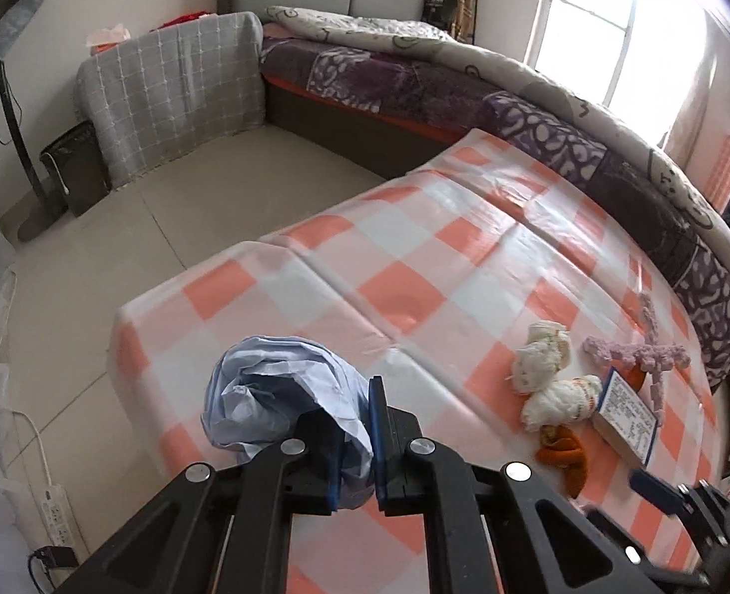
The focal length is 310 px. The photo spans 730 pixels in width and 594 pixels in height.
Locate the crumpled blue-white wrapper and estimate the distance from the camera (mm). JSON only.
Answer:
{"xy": [282, 386], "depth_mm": 89}

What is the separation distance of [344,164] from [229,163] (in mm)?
379

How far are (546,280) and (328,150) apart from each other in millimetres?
866

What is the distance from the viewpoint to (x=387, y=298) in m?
0.25

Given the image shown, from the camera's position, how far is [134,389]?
0.623ft

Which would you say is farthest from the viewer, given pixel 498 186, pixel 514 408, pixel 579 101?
pixel 579 101

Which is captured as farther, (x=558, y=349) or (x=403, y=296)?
(x=403, y=296)

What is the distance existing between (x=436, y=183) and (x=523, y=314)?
205mm

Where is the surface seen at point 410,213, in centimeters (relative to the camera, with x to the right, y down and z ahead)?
(4.9, -9.0, 32.2)

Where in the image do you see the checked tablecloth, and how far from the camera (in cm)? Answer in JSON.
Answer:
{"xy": [414, 262], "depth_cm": 27.7}

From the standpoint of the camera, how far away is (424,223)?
1.031ft

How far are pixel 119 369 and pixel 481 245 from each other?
38.0 cm

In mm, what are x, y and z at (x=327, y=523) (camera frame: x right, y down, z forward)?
(-21, 132, 144)

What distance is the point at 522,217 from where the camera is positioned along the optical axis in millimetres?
348

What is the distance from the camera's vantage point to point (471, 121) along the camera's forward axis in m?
0.54

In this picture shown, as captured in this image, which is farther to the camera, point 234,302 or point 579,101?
point 579,101

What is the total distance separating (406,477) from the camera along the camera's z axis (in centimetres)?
6.5

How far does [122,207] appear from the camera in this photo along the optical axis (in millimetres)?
716

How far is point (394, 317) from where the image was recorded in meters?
0.24
